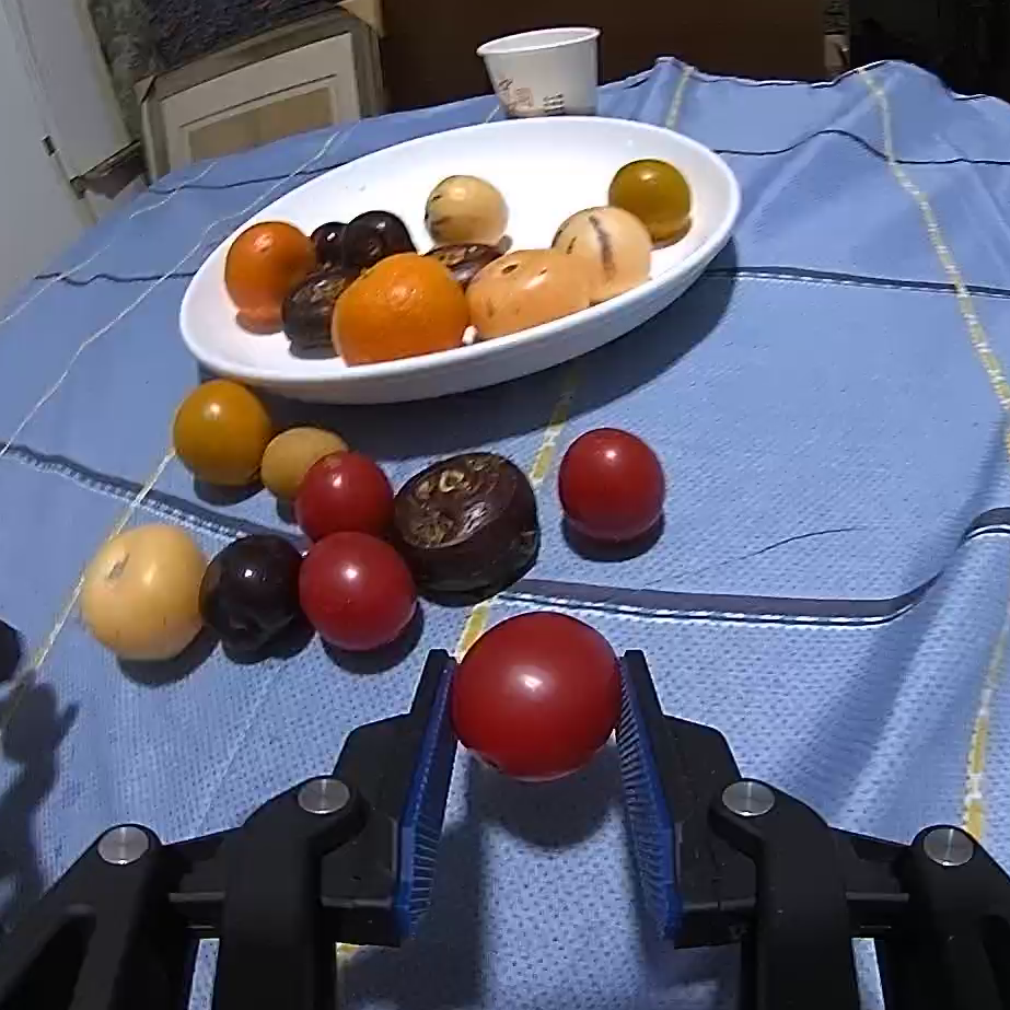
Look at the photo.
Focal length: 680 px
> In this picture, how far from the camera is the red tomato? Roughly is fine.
Somewhere near 103 mm.
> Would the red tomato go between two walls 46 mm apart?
Yes
